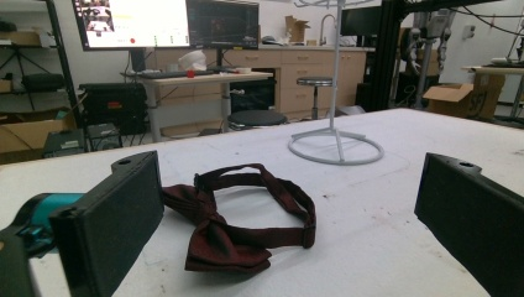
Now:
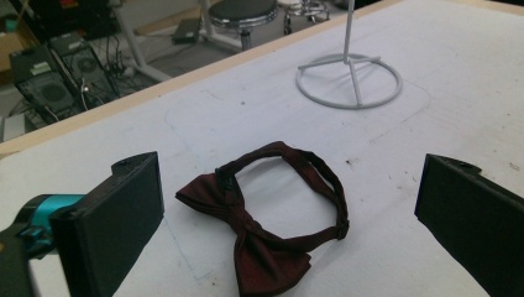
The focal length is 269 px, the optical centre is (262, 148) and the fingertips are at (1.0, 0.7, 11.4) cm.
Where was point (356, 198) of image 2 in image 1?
[328, 221]
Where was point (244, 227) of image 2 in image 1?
[209, 217]
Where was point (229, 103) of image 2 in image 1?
[224, 152]
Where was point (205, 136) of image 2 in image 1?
[196, 169]
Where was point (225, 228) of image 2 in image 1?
[191, 228]
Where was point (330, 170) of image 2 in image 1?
[305, 193]
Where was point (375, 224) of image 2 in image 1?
[344, 241]
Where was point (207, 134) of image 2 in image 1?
[197, 168]
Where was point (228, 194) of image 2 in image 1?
[200, 193]
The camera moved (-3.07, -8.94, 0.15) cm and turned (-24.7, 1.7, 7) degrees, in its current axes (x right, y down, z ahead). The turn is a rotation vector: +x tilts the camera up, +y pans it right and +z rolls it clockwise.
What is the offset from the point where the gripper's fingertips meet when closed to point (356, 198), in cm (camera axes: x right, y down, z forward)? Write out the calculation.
Match in image 1: (328, 221)
Lens distortion: small
Corrected for the turn = (328, 221) rotated by (24.7, -1.7, -7) degrees = (320, 95)
Disparity in y = 95 - 198 = -103 px
Pixels from centre = 95 - 148 = -53 px
Depth = (focal length * move down - pixels from centre * move ahead) / disparity = (269 * (-8.94) - (-53) * 0.15) / (-103) = (-2404.86 - (-7.95)) / (-103) = -2396.91 / (-103) = 23.3 cm
Right of the camera = (x - centre x) * depth / focal length = (356 - 262) * 23.3 / 269 = 8.1 cm
Down from the camera = (y - centre y) * depth / focal length = (198 - 148) * 23.3 / 269 = 4.3 cm
Offset = (right, down, depth) - fingertips = (8.1, 4.3, 23.3) - (1.0, 0.7, 11.4) = (7.1, 3.6, 11.9) cm
Between the fingers? no
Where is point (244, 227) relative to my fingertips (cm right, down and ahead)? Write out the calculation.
Match in image 1: (209, 217)
Lens distortion: small
Corrected for the turn = (209, 217) rotated by (24.7, -1.7, -7) degrees = (203, 106)
Disparity in y = 106 - 227 = -121 px
Pixels from centre = 106 - 148 = -42 px
Depth = (focal length * move down - pixels from centre * move ahead) / disparity = (269 * (-8.94) - (-42) * 0.15) / (-121) = (-2404.86 - (-6.3)) / (-121) = -2398.56 / (-121) = 19.8 cm
Right of the camera = (x - centre x) * depth / focal length = (244 - 262) * 19.8 / 269 = -1.3 cm
Down from the camera = (y - centre y) * depth / focal length = (227 - 148) * 19.8 / 269 = 5.8 cm
Offset = (right, down, depth) - fingertips = (-1.3, 5.8, 19.8) - (1.0, 0.7, 11.4) = (-2.3, 5.1, 8.4) cm
Between the fingers? no
